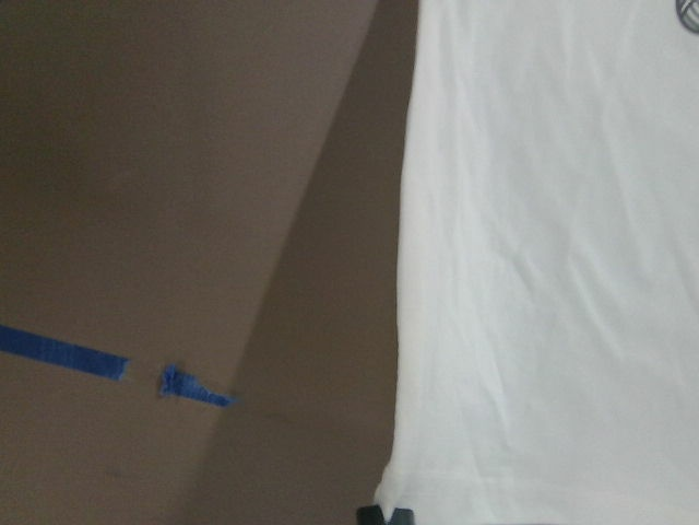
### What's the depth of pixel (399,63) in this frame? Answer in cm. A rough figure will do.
around 26 cm

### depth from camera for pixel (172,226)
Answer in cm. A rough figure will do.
around 24 cm

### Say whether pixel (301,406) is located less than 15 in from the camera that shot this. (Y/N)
Y

